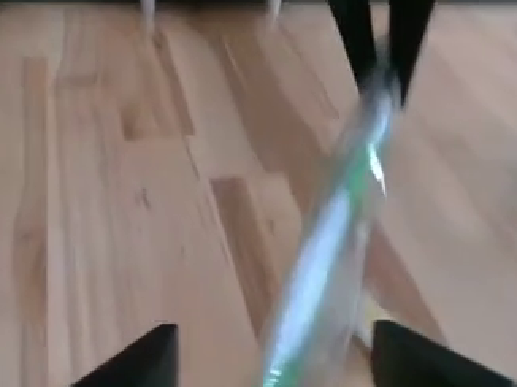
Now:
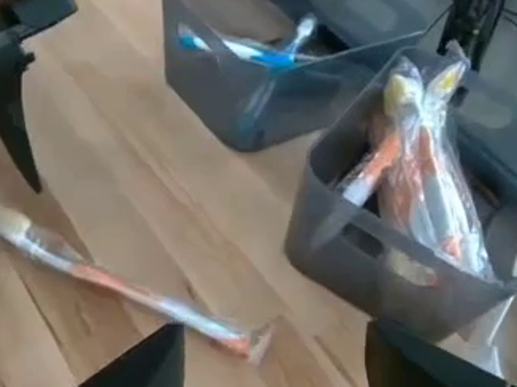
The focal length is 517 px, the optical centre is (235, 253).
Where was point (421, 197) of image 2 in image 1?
out of view
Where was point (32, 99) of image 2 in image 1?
[389, 156]
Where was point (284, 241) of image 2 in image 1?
out of view
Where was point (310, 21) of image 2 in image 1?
out of view
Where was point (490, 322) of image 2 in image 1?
out of view
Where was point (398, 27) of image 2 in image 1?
out of view
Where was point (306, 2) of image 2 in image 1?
out of view
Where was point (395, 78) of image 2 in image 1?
out of view
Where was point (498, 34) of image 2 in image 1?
out of view
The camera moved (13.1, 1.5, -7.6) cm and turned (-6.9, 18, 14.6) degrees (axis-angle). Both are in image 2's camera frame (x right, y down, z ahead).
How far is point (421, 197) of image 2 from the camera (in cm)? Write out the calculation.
Same point in image 1: out of view, so can't triangulate
Estimated depth ≈ 32.5 cm
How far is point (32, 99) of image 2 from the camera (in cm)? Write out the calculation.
Same point in image 1: (389, 156)
Lens distortion: small
With the camera's turn undone = (389, 156) rotated by (6.9, -18, -14.6) degrees = (189, 79)
Shift in x = 189 - 32 = 157 px
Pixels from centre = 189 - 235 = -46 px
Depth = (focal length * move right - pixels from centre * move ahead) / shift = (517 * 13.1 - (-46) * (-7.6)) / 157 = (6772.7 - 349.6) / 157 = 6423.1 / 157 = 40.9 cm
